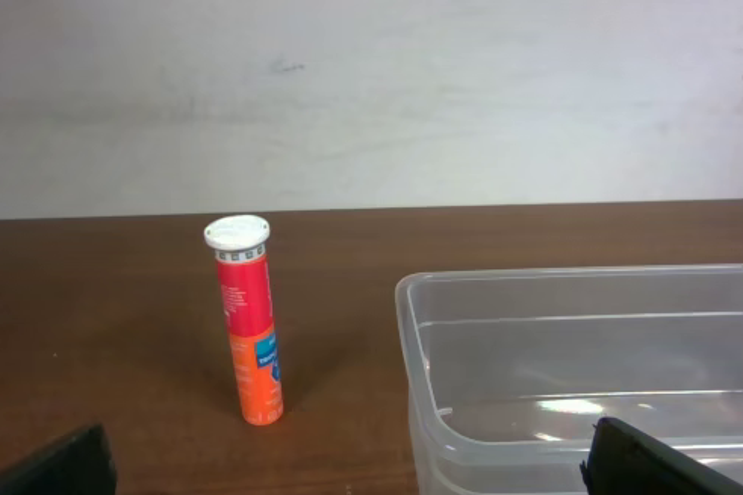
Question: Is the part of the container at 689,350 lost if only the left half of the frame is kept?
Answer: yes

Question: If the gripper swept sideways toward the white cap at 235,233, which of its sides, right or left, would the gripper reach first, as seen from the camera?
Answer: right

